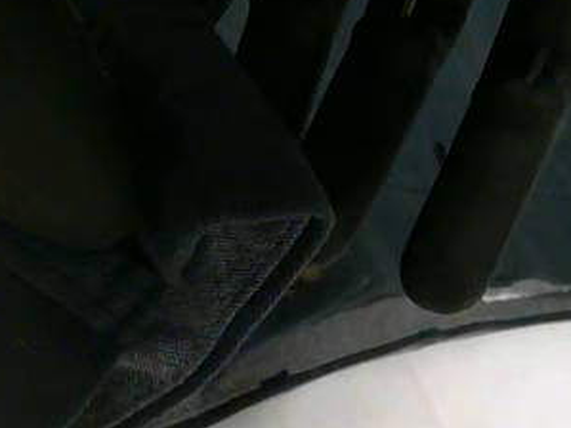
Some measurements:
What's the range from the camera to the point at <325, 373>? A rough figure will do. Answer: Approximately 21 cm
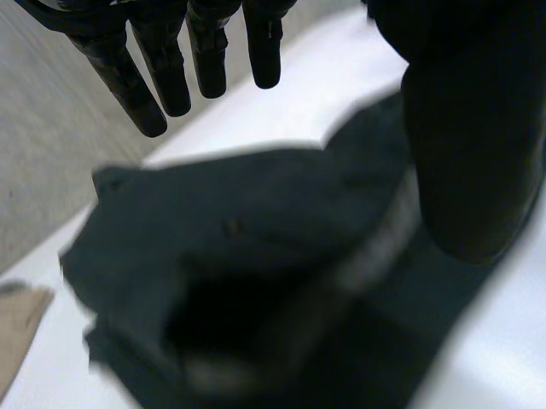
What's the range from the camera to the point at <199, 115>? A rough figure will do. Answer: Approximately 79 cm
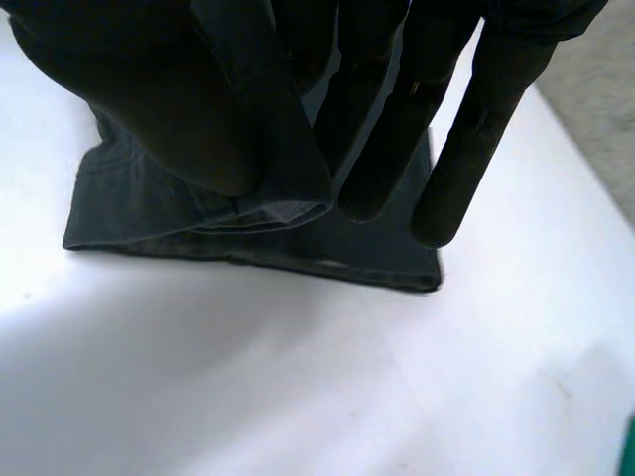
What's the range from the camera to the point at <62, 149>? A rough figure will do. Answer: Approximately 22 cm
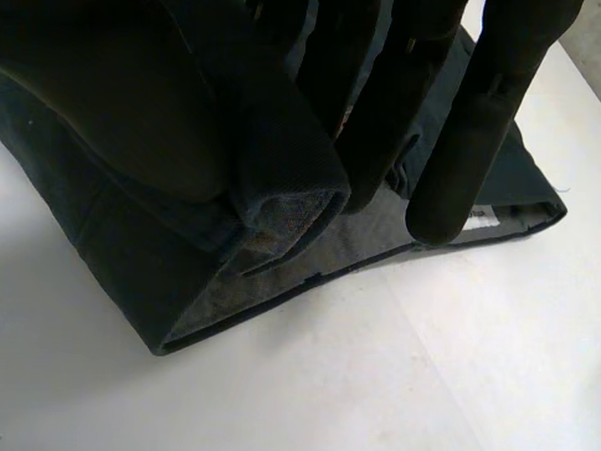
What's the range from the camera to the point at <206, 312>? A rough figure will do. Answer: Approximately 17 cm
